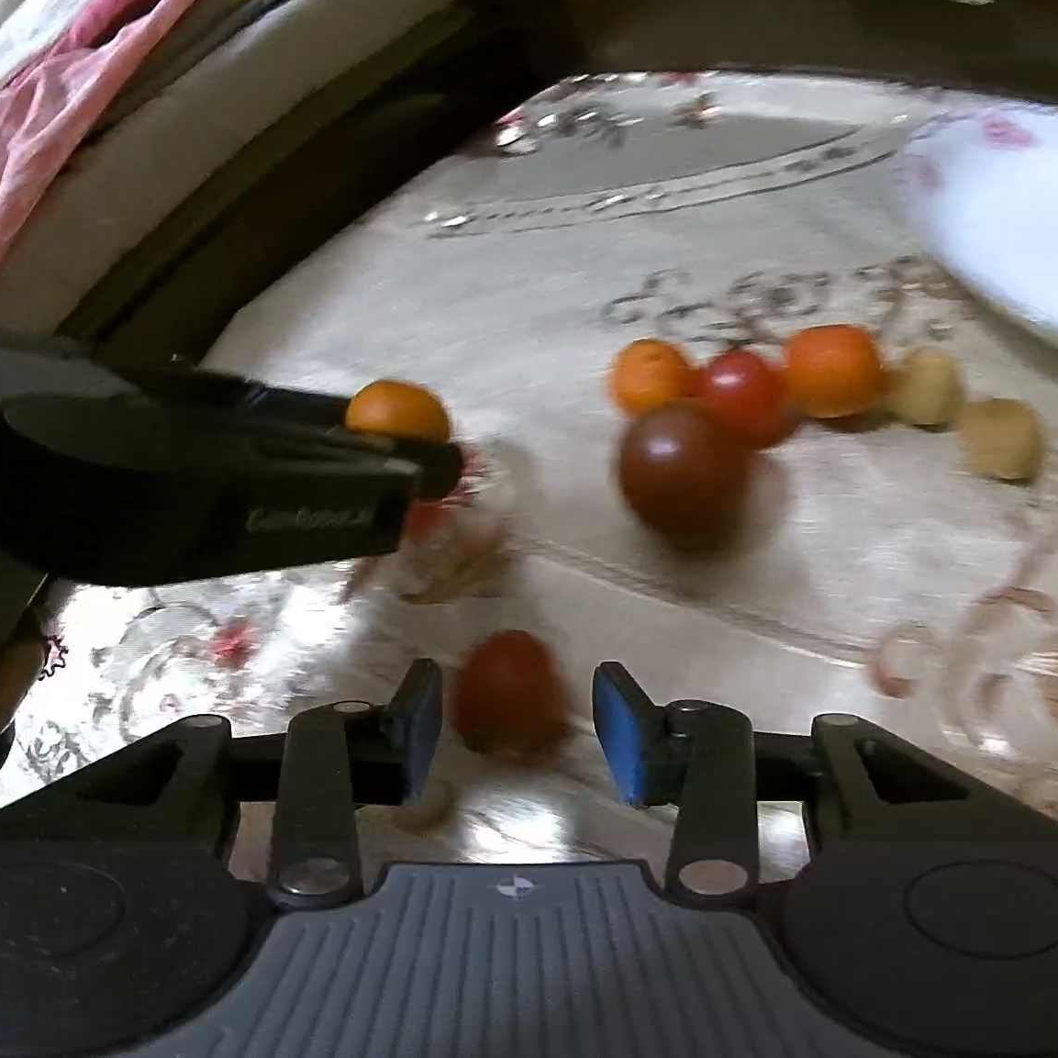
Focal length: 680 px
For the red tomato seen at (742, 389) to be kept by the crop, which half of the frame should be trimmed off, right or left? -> Left
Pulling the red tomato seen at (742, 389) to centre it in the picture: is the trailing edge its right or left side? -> Right
